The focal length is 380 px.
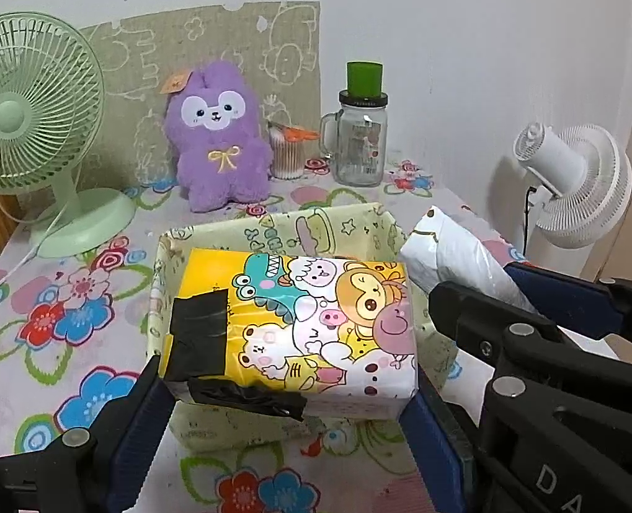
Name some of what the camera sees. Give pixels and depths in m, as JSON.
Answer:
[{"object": "yellow cartoon-print tissue pack", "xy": [296, 332], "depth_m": 0.108}, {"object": "pale fabric box", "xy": [278, 233], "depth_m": 0.322}]

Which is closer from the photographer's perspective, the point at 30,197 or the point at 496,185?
the point at 30,197

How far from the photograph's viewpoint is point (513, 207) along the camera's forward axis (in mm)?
928

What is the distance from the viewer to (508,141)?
0.799 metres

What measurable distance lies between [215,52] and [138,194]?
260mm

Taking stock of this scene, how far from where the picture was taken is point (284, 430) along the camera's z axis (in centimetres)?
23.6

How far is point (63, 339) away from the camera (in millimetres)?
317

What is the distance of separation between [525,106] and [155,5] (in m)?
0.798

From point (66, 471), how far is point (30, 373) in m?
0.319

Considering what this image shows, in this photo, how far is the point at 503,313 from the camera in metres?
0.102

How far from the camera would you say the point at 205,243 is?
1.005 ft

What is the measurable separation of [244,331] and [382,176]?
51.1 centimetres

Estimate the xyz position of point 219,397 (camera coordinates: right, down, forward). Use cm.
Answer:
(-2.7, 4.1, 10.2)

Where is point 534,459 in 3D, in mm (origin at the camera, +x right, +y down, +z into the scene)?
(38, 34, 51)

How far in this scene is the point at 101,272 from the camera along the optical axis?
405 mm

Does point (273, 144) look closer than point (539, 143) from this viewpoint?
Yes

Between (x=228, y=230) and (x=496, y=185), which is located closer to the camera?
(x=228, y=230)

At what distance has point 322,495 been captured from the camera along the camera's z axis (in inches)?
8.68
